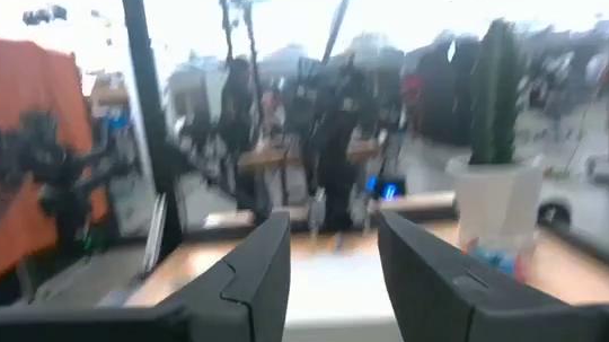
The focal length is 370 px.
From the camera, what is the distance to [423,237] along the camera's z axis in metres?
0.08

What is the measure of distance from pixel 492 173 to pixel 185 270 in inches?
21.75

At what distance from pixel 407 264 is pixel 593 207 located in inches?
163.67

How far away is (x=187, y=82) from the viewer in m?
2.96

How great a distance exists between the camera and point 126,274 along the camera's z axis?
2.228 ft

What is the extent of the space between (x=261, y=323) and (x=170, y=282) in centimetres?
62.3

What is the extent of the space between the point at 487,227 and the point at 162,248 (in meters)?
0.63

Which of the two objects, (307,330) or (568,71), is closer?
(307,330)

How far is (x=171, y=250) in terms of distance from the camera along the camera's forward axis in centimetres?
78.4

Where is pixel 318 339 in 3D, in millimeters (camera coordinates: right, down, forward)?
(12, 145, 312)

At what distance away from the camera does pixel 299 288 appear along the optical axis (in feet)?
1.50

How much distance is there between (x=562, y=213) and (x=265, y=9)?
106.43 inches

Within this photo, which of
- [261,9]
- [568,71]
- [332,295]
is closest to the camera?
[332,295]

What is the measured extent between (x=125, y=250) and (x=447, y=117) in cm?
392.0

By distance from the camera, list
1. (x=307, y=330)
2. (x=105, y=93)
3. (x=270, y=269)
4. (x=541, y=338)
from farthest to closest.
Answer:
(x=105, y=93) > (x=307, y=330) > (x=270, y=269) > (x=541, y=338)

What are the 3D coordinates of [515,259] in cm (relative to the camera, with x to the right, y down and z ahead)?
(32.7, 13.6, 55.5)

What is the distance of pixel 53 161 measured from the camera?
0.80 meters

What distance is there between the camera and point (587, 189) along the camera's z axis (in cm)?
381.5

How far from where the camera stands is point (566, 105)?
14.095 feet

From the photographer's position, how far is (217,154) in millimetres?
2408

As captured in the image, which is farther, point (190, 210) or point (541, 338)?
point (190, 210)

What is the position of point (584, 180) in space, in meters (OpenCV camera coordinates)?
(3.203, 0.103, 4.075)

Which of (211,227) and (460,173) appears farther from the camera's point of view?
(211,227)
